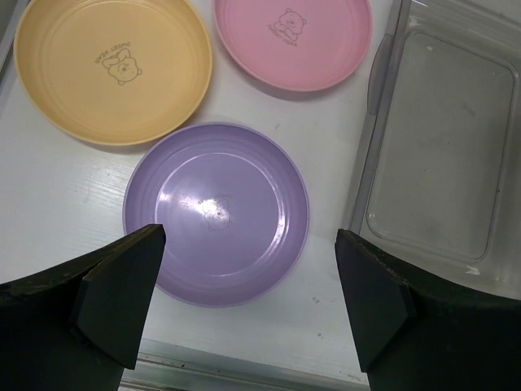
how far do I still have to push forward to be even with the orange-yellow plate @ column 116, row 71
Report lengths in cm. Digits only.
25.5
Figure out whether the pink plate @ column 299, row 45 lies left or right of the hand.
right
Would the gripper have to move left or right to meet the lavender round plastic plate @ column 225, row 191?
left
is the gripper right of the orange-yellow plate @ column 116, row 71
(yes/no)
yes
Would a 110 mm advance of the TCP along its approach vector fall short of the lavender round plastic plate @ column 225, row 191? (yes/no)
yes
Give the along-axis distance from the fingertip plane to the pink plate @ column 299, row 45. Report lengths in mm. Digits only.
323
